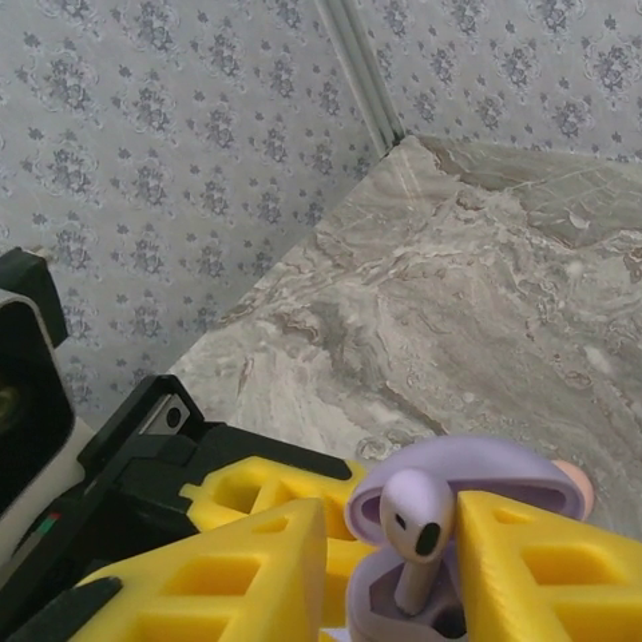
### Relative to my fingertips, how far to the side is the lavender earbud at column 416, row 519 (cm)?
0.4 cm to the right

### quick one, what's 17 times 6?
102

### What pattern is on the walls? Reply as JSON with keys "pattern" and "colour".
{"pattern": "floral", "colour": "grey-blue on pale grey"}

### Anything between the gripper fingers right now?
Yes, a light purple earbud is between the yellow fingers, sitting at its open case.

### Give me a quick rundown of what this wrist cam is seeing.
Yellow gripper fingers are in the foreground, around a lavender earbud and its open case. Behind them is a grey-brown marbled surface that meets walls with floral wallpaper. Some black hardware sits at the lower left.

